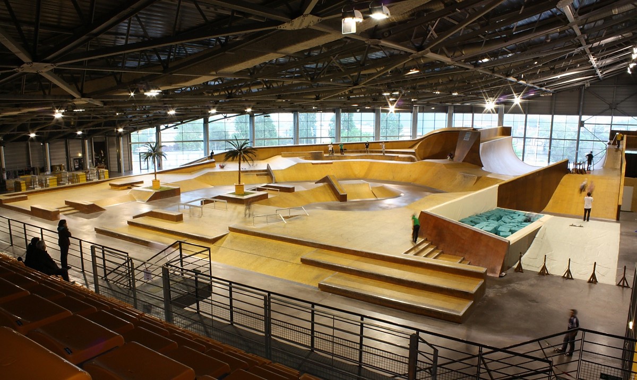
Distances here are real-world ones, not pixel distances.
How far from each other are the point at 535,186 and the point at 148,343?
2001cm

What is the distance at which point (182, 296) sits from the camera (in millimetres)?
7250

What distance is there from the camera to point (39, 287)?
4309 mm

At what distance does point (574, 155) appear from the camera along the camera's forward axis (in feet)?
140

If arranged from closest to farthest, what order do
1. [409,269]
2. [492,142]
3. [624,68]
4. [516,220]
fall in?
[409,269] → [516,220] → [492,142] → [624,68]

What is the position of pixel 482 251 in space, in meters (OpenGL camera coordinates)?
(4.68, -1.76, -11.16)

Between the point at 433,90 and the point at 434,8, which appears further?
the point at 433,90

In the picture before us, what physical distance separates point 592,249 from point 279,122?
34.6 metres

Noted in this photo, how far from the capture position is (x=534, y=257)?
40.2 ft

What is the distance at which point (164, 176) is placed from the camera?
79.6 feet

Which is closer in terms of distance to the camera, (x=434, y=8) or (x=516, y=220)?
(x=434, y=8)

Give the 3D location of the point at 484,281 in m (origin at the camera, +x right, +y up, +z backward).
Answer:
(3.94, -2.17, -9.28)

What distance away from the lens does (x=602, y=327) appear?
8.04 meters

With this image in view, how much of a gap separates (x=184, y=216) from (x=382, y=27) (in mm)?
9824

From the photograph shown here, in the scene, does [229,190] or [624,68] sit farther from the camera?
[624,68]

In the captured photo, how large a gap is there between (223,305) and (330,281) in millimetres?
2764

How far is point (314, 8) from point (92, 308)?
6369mm

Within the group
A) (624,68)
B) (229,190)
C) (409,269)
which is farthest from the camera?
(624,68)

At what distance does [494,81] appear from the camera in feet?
89.4

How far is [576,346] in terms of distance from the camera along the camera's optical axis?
738 cm

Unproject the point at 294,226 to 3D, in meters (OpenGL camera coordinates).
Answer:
(-0.81, -1.26, -13.40)

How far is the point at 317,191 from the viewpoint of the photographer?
800 inches

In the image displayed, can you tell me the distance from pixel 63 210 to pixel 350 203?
12.5 metres
